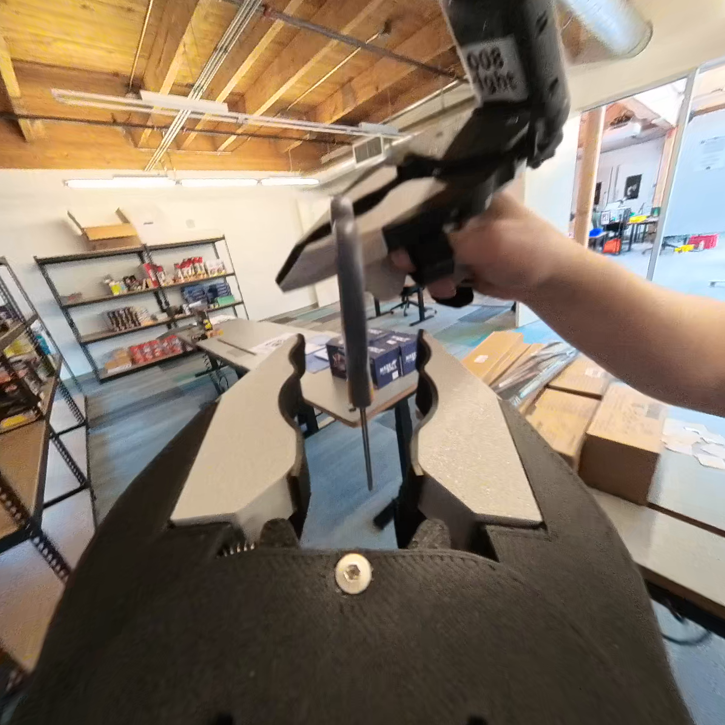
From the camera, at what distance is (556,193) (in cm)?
393.0

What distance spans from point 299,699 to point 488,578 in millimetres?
31

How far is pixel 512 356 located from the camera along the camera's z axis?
1103mm

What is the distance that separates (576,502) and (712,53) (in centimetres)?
503.8

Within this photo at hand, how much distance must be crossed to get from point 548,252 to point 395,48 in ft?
16.03

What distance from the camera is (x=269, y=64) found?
3649 millimetres

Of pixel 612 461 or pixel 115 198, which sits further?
pixel 115 198

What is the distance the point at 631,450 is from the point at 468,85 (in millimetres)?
4992

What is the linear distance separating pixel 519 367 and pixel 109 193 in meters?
6.22

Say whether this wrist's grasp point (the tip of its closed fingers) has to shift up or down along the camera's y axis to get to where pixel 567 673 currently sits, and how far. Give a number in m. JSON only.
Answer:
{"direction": "down", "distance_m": 0.055}

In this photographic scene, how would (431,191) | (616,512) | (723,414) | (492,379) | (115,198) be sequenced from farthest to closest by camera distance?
(115,198) > (492,379) > (616,512) > (723,414) > (431,191)

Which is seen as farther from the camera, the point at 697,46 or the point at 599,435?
the point at 697,46

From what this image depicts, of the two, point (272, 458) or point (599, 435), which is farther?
point (599, 435)

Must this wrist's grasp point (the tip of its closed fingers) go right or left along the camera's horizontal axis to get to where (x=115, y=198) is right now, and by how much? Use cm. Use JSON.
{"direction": "left", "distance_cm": 379.0}

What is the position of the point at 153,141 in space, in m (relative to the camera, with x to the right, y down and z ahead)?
(-3.247, -3.435, 4.726)

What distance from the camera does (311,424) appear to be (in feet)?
8.12

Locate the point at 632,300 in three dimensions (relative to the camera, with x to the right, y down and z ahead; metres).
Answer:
(0.190, -0.044, 0.214)

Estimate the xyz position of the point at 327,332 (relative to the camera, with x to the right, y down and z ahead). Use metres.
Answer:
(-0.286, -0.242, 2.486)

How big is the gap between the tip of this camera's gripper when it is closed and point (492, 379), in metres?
0.93

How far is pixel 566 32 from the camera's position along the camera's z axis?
3.02m

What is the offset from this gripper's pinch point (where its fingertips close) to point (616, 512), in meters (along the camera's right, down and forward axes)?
(0.562, 0.346, 0.519)

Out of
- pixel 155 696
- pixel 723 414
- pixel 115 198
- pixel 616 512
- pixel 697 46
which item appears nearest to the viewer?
pixel 155 696

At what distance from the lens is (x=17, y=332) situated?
7.786 feet

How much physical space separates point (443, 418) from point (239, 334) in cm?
329.3

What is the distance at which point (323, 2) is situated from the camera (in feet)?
9.33

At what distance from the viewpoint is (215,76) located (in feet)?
11.44

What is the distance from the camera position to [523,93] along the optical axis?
6.26 inches
